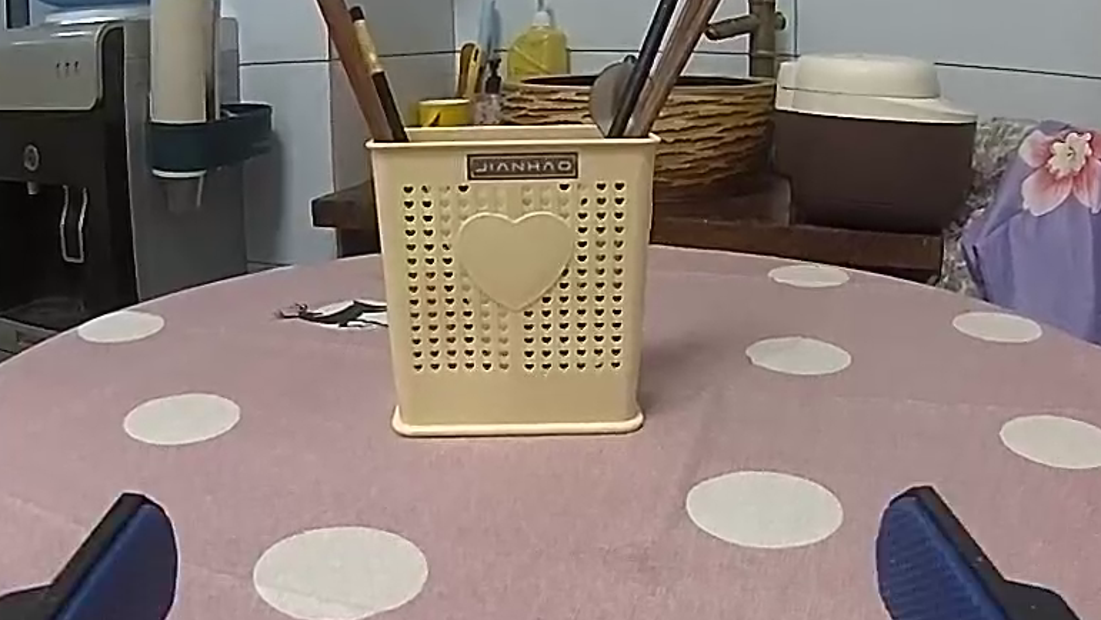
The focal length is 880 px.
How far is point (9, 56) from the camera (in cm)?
100.8
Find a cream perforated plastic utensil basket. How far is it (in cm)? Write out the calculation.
Pixel: (511, 232)
Edge pixels: (513, 128), (517, 434)
Size in pixels = sqrt((517 - 513)^2 + (434 - 128)^2) = 306 px
True size ≈ 16.1 cm
Distance = focal length * true size / size in pixels = 880 * 16.1 / 306 = 46.3 cm
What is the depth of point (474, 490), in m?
0.404
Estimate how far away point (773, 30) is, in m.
1.282
